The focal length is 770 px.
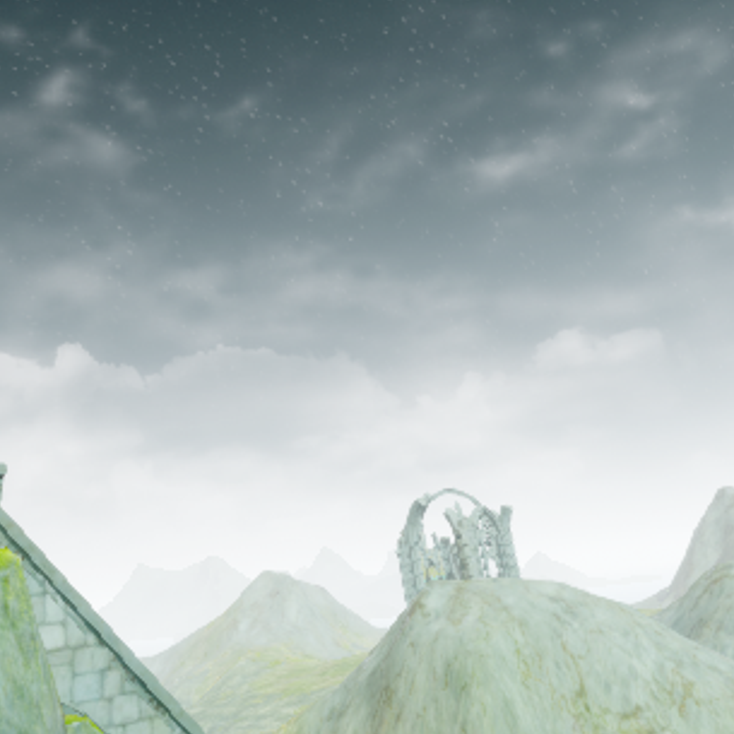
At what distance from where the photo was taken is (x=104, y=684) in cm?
1230

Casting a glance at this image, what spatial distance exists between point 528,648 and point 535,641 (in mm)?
537

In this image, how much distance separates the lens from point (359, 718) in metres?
38.9

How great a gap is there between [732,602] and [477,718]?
16.5m

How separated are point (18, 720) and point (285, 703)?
54.1 metres

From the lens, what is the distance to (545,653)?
36526mm

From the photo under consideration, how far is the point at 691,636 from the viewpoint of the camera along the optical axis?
4440 cm

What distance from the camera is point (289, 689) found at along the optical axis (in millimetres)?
60375

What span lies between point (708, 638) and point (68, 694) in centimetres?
3870

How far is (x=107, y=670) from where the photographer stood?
1236 cm

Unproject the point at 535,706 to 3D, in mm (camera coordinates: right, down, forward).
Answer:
(6336, 13113, 35078)

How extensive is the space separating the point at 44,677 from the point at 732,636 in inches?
1664

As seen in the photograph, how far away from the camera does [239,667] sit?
233ft

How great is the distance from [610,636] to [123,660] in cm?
2898

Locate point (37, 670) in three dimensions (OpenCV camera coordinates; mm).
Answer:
(-2611, 2286, 6199)

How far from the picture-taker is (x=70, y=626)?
12.1m

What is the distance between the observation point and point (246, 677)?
68.0 metres

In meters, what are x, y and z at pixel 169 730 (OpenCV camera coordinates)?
(-3.22, 5.50, 12.91)
